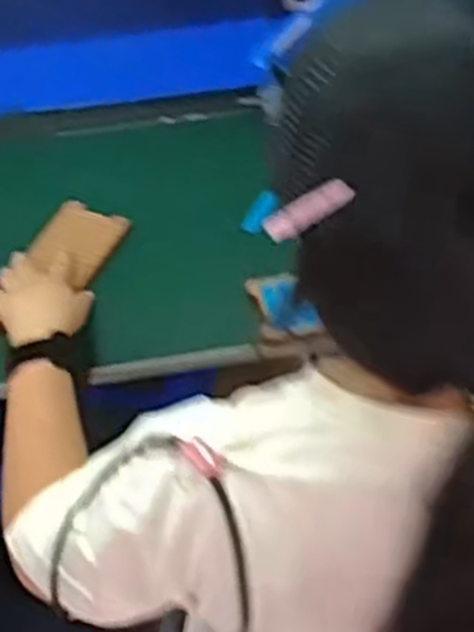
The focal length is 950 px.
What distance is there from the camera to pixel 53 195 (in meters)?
1.174

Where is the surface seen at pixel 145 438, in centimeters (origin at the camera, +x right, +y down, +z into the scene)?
(-6.0, 8.0, 63.3)

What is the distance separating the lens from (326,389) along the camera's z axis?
0.590 m

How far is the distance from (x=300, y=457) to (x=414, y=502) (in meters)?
0.071

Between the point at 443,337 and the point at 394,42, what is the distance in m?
0.158

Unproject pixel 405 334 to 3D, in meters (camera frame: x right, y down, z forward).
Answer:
(0.091, 0.010, 0.512)

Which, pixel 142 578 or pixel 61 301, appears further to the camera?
pixel 61 301

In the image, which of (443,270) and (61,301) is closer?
(443,270)

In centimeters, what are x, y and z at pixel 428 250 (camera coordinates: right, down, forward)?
(10.0, -3.4, 49.2)

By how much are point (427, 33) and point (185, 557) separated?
0.347 meters

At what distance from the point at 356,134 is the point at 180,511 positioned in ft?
0.836

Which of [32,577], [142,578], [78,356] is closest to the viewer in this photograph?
[142,578]

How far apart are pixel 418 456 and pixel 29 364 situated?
0.404 m

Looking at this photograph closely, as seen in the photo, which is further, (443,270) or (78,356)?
(78,356)

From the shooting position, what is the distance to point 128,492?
622mm

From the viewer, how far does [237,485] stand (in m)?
0.584

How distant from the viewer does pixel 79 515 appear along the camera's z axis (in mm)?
686

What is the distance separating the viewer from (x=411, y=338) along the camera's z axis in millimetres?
511

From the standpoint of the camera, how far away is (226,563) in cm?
59.2

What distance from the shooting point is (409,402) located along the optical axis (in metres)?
0.555

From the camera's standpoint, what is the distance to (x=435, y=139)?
0.482m

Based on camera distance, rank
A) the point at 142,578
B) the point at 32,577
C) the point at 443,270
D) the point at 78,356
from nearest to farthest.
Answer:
the point at 443,270
the point at 142,578
the point at 32,577
the point at 78,356

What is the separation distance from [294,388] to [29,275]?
0.437 meters
